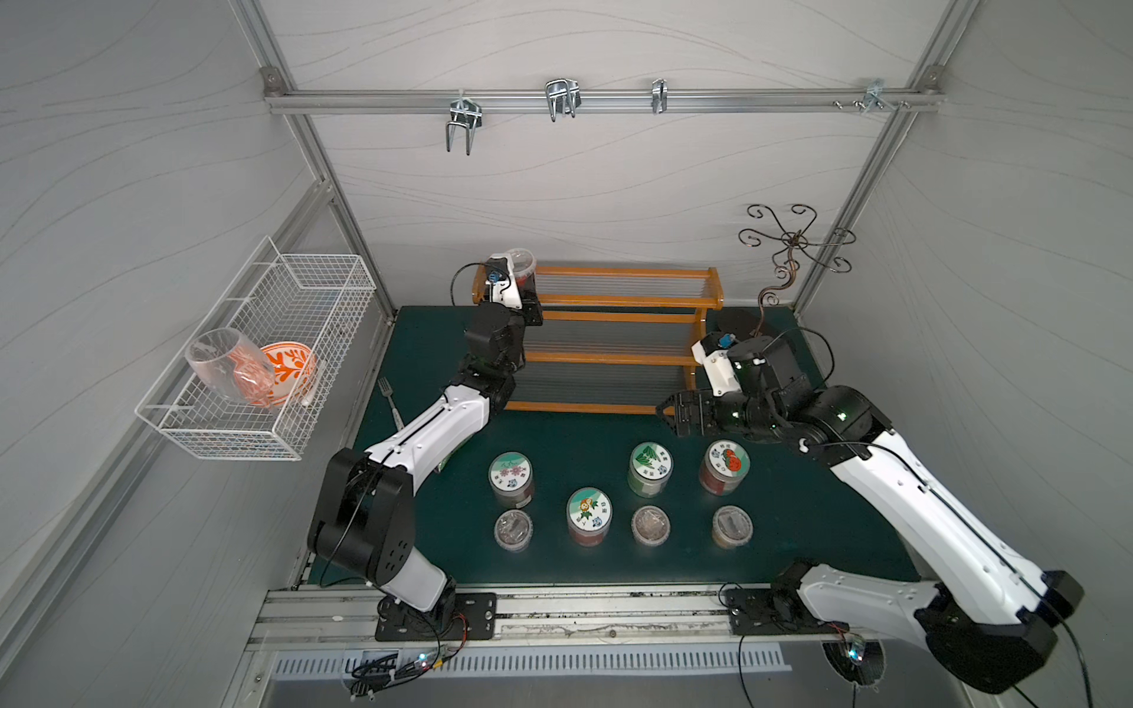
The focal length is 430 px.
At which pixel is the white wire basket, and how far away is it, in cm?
(249, 382), 56.7 cm
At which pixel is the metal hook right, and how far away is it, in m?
(875, 96), 0.789 m
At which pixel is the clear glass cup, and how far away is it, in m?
(223, 358), 0.488 m
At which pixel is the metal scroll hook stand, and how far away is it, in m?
(796, 244), 0.930 m
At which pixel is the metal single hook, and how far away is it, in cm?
(659, 99), 80.8 cm
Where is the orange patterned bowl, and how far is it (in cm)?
(295, 364), 69.2 cm
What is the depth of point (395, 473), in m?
0.456
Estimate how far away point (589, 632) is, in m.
0.741
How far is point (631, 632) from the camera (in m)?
0.741
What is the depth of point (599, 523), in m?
0.774
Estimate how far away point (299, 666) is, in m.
0.707
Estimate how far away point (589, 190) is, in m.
0.996
